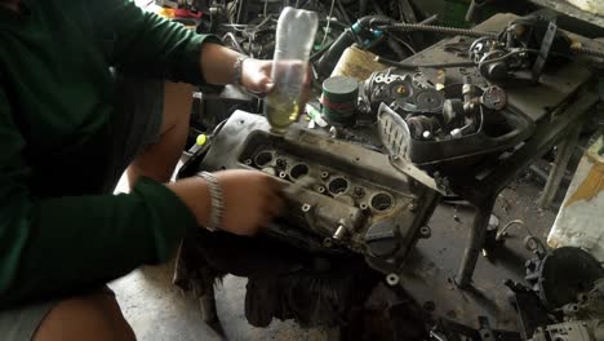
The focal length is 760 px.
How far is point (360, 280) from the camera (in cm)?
135.6
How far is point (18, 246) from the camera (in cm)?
102.9
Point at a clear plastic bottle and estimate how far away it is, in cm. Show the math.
Position in the image: (289, 66)
Opposite edges: (278, 133), (300, 9)
Size in pixels = √((300 - 278)² + (133 - 9)²) = 126 px
Real size ≈ 23.2 cm
Depth = focal length × real size / size in pixels = 760 × 23.2 / 126 = 139.9 cm
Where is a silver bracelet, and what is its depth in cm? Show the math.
Position in the image: (214, 200)
Opposite edges: (211, 173), (217, 229)
Size in pixels = √((217 - 211)² + (229 - 173)²) = 56 px
Real size ≈ 8.7 cm
Depth = focal length × real size / size in pixels = 760 × 8.7 / 56 = 118.1 cm
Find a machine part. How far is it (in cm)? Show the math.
Position in the image: (338, 189)
Opposite edges: (217, 134), (418, 233)
Size in pixels = √((418 - 217)² + (233 - 134)²) = 224 px
Real size ≈ 39.1 cm
Depth = focal length × real size / size in pixels = 760 × 39.1 / 224 = 132.7 cm
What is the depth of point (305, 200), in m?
1.300
